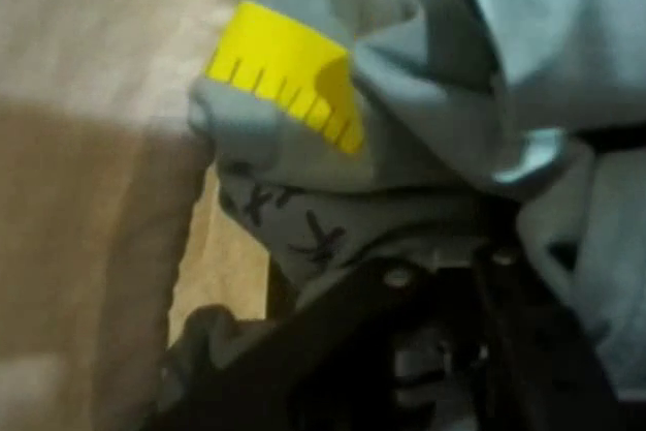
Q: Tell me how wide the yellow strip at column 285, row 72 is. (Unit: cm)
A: 1.7 cm
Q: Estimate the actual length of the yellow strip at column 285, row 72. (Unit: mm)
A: 31 mm
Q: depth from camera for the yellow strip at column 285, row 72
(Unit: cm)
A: 15.0 cm
